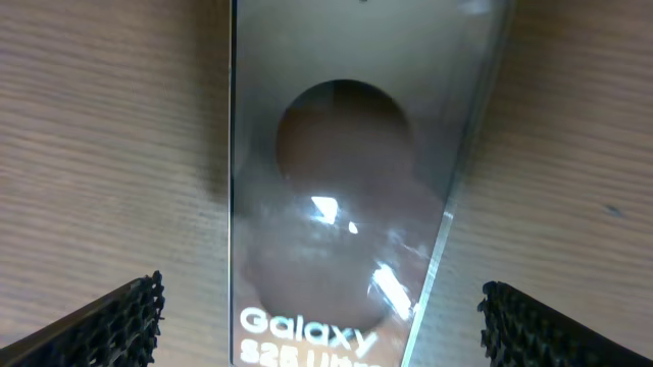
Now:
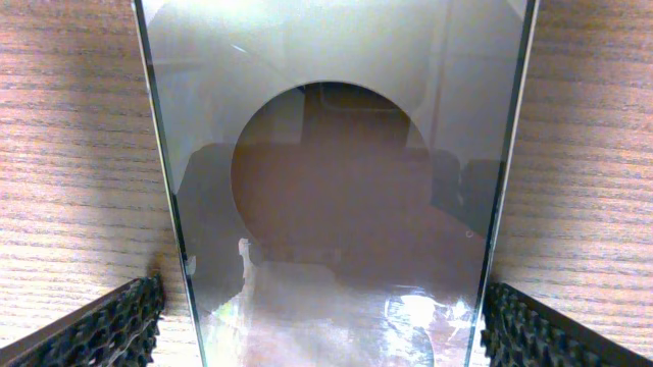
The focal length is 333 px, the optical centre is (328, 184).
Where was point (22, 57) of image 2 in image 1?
[139, 33]
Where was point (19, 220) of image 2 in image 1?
[111, 149]
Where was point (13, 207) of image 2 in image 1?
[109, 139]
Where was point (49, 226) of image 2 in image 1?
[132, 157]
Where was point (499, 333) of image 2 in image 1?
on the gripper
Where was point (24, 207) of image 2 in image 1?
[117, 140]
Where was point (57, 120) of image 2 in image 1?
[154, 80]
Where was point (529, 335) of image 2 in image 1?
on the gripper
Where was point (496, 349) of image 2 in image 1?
on the gripper
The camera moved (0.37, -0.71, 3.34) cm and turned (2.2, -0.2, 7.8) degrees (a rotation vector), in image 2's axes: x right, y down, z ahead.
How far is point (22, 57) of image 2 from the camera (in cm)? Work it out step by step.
In image 1: (139, 33)
Lens distortion: small
Corrected for the turn = (139, 33) rotated by (-2.2, 0.2, -7.8) degrees = (126, 75)
Parallax in x = 126 - 22 = 104 px
Pixels from centre = 126 - 328 = -202 px
Depth = (focal length × move right - pixels from centre × move ahead) / parallax = (333 × 0.37 - (-202) × 3.34) / 104 = (123.21 - (-674.68)) / 104 = 797.89 / 104 = 7.7 cm
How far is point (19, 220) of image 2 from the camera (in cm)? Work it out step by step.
In image 1: (111, 149)
Lens distortion: small
Corrected for the turn = (111, 149) rotated by (-2.2, 0.2, -7.8) degrees = (111, 191)
Parallax in x = 111 - 19 = 92 px
Pixels from centre = 111 - 328 = -217 px
Depth = (focal length × move right - pixels from centre × move ahead) / parallax = (333 × 0.37 - (-217) × 3.34) / 92 = (123.21 - (-724.78)) / 92 = 847.99 / 92 = 9.2 cm
